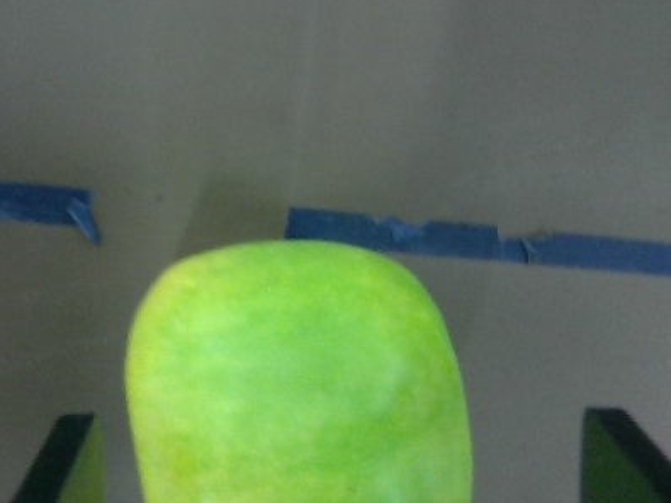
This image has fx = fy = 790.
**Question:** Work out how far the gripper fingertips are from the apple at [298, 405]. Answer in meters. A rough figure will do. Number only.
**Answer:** 0.01

